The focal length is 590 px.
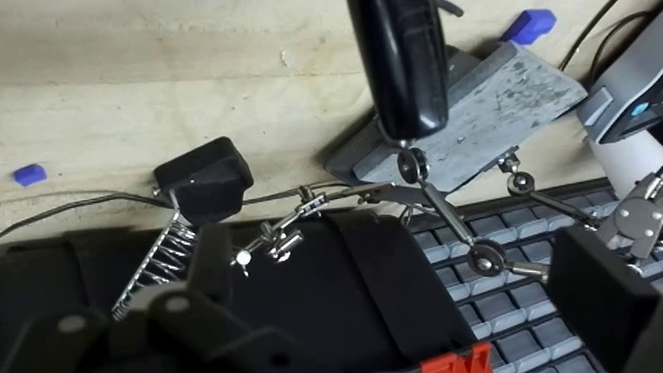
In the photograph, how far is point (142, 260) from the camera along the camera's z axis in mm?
408

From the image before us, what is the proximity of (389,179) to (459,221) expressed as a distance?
0.090m

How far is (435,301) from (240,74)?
0.986 feet

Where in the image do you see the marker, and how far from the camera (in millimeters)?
(398, 47), 164 millimeters

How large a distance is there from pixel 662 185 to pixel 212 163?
268mm

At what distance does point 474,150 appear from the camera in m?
0.512

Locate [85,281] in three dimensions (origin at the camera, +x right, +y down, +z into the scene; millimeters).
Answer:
(-160, 62, 375)

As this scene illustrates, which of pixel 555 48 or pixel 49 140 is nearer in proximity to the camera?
pixel 49 140

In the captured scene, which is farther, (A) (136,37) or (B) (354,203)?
(B) (354,203)

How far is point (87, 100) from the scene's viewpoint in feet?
0.967

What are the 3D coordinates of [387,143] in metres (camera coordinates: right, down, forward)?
(0.040, -0.031, 0.433)

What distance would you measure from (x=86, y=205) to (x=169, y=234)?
0.064 metres

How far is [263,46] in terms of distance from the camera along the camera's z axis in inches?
12.56

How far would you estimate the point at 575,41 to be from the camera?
47.6cm

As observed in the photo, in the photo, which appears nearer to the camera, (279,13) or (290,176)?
(279,13)

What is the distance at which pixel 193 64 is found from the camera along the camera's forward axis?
0.307 meters

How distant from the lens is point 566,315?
6.21 inches

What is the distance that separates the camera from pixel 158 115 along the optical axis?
33.1cm
